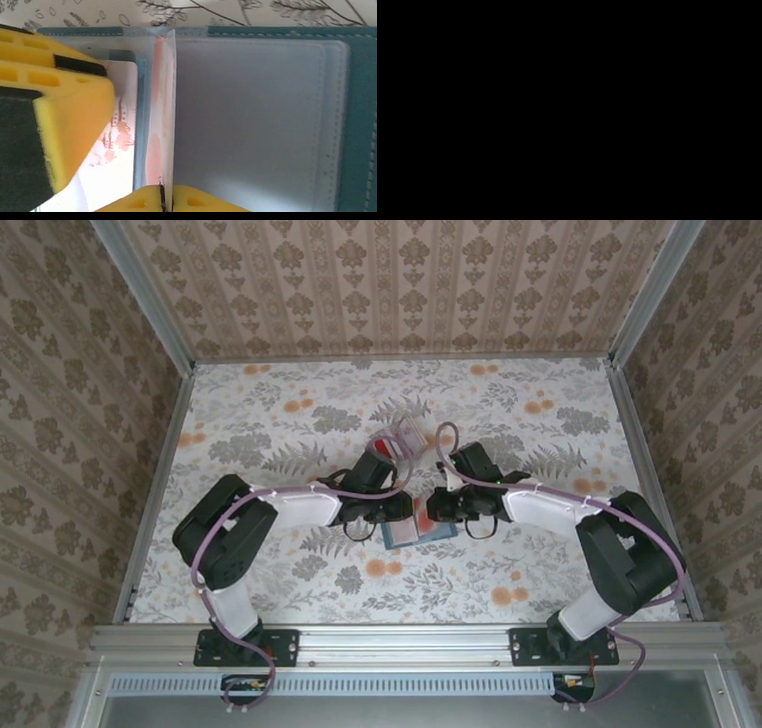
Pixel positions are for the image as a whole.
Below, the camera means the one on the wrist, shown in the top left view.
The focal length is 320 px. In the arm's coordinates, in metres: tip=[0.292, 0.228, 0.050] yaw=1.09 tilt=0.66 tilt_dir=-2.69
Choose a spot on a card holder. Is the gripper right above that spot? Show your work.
Card holder: pixel (365, 154)
Going straight down, the gripper lands at: (217, 164)
Error right in the image: about 0.049 m
Error up in the image: about 0.010 m
Image right, in the arm's axes = (cos(yaw), sin(yaw)) = (cos(1.09), sin(1.09)) = (0.462, 0.887)
Image up, in the arm's axes = (-sin(yaw), cos(yaw)) = (-0.887, 0.462)
Move = error right * image right + error up * image up = 0.049 * (0.462, 0.887) + 0.010 * (-0.887, 0.462) = (0.014, 0.048) m
New position = tip + move = (0.292, 0.228) + (0.014, 0.048) = (0.306, 0.276) m
Distance to move = sqrt(0.014^2 + 0.048^2) = 0.050 m
Lined up (within 0.02 m)? 0.050 >= 0.02, so no
